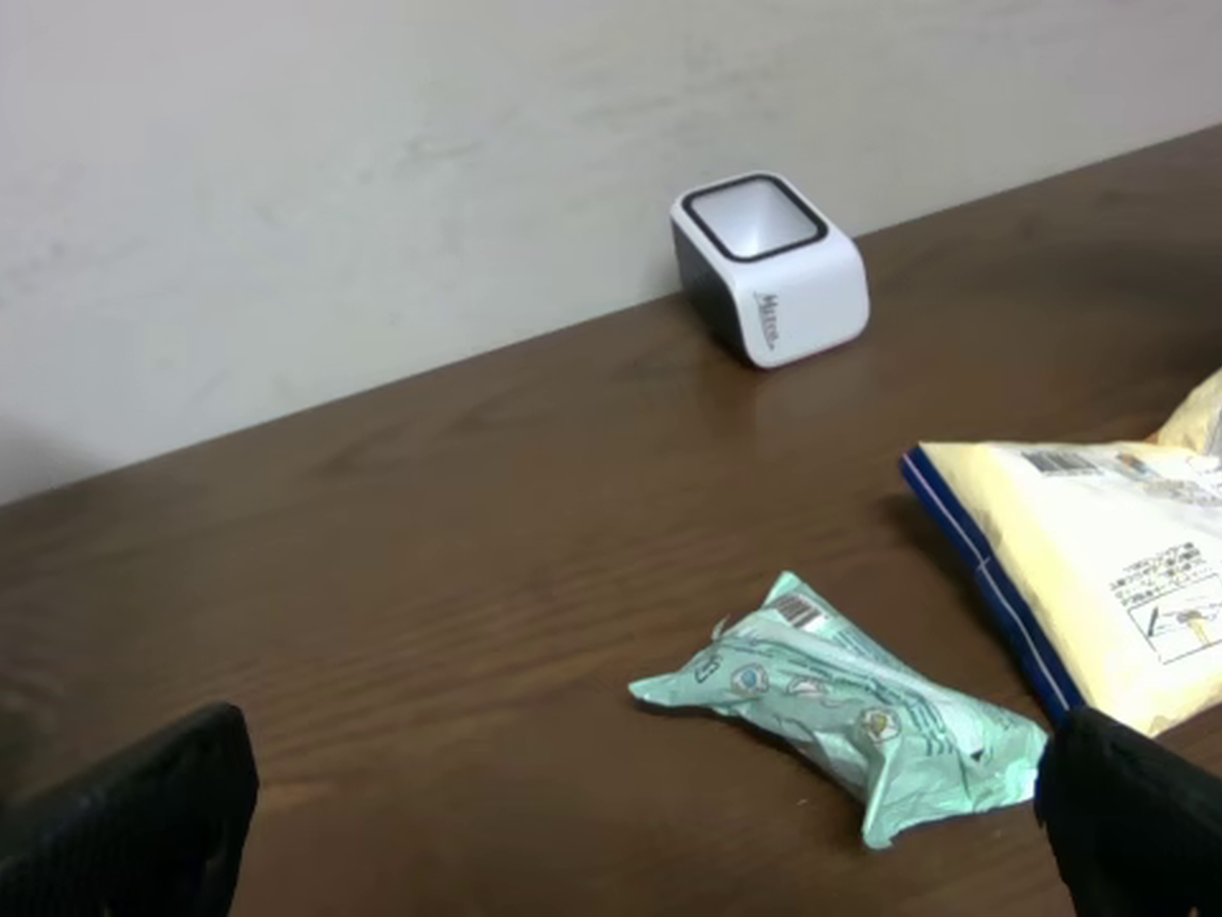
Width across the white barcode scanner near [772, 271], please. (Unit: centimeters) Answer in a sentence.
The width across the white barcode scanner near [772, 271] works out to 10.7 cm.
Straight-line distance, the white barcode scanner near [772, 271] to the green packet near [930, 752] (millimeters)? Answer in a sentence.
The real-world distance between the white barcode scanner near [772, 271] and the green packet near [930, 752] is approximately 306 mm.
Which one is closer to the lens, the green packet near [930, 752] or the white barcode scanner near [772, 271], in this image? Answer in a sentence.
Of the green packet near [930, 752] and the white barcode scanner near [772, 271], nearest the camera position is the green packet.
